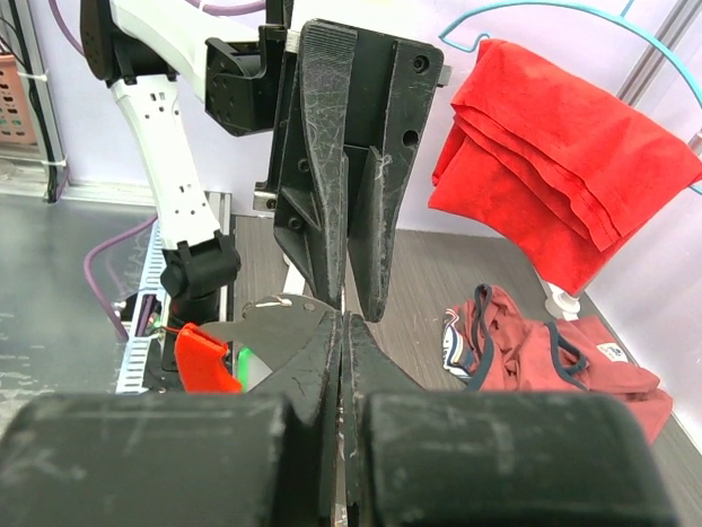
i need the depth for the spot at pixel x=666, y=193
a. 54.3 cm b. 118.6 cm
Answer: a.
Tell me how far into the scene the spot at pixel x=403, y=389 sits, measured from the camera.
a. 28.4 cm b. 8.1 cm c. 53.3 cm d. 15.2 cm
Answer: b.
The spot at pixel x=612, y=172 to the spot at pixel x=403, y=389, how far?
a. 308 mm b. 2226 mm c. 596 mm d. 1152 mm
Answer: c.
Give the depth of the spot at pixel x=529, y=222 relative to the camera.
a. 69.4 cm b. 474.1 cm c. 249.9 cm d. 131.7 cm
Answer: a.
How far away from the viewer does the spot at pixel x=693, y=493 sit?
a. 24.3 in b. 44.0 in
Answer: a.
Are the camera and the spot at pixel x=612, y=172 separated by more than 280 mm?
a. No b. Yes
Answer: b.
